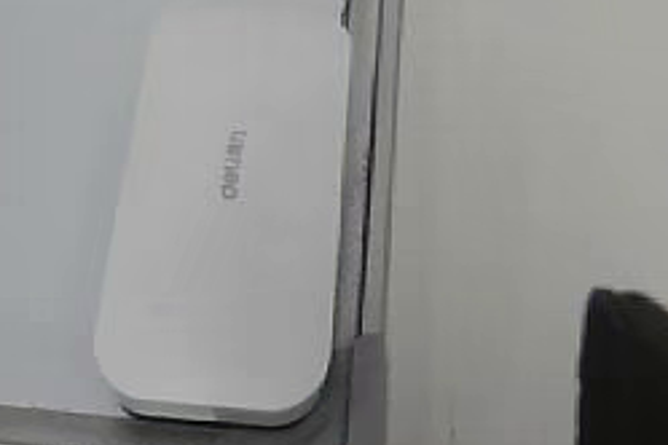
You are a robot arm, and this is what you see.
Query: Teleop here, how wide is the eraser so I can set the jaws? No need to be exact. Say it as you would aloud.
Result: Sixty-one millimetres.
